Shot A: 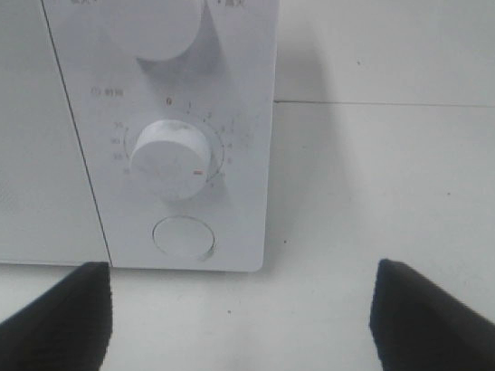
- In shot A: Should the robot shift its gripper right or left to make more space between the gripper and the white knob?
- right
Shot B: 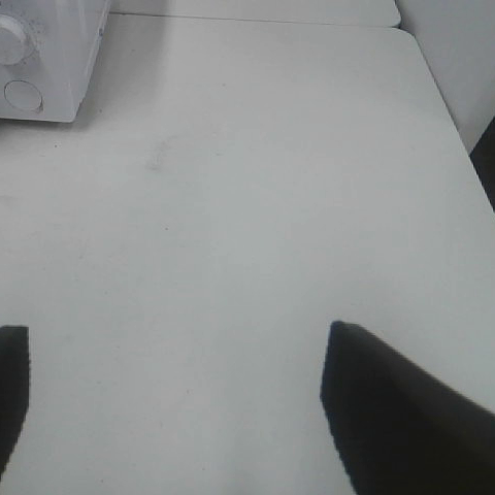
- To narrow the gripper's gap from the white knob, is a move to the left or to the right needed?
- left
